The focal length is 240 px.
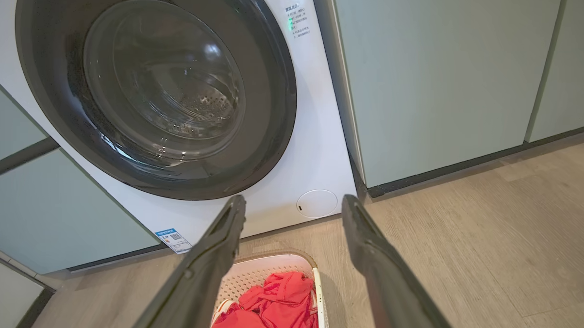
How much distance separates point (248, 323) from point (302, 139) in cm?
40.4

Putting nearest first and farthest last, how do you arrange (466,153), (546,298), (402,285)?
1. (402,285)
2. (546,298)
3. (466,153)

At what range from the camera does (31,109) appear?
45.5 centimetres

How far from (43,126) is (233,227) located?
2.112 feet

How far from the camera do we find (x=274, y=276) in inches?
20.96

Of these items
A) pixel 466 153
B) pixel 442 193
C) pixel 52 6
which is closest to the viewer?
pixel 52 6

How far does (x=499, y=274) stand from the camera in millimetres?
472

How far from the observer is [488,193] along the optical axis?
622mm

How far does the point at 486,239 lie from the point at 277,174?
19.85 inches

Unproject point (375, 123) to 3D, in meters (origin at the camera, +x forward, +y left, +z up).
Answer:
(0.540, -0.187, 0.093)

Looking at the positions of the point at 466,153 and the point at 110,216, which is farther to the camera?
the point at 110,216

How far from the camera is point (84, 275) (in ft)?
2.954

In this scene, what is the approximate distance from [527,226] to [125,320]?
1086mm

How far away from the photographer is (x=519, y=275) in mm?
459

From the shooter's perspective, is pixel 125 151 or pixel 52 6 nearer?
pixel 52 6

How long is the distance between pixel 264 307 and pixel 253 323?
0.118 feet

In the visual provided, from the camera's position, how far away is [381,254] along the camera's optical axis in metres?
0.077

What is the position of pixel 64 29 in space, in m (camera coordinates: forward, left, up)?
(0.356, 0.362, 0.215)

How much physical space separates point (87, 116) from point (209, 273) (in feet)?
1.856

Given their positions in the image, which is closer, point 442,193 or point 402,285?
point 402,285

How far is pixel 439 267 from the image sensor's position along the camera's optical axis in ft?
1.717

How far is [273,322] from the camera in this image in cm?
47.6

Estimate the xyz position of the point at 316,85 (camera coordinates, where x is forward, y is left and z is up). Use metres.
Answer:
(0.467, -0.047, 0.154)
